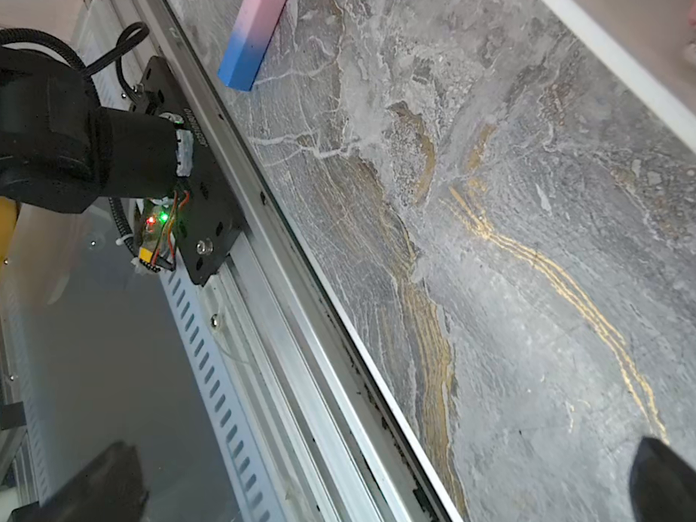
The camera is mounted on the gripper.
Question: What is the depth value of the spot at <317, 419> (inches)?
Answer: 12.4 in

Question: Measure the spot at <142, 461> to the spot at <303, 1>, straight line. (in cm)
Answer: 37.5 cm

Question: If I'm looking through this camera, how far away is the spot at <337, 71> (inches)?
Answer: 11.6 in

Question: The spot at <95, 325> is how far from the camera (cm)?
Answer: 55.4 cm

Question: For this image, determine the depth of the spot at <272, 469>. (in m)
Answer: 0.343 m

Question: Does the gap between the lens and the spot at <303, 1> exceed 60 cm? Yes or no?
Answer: no

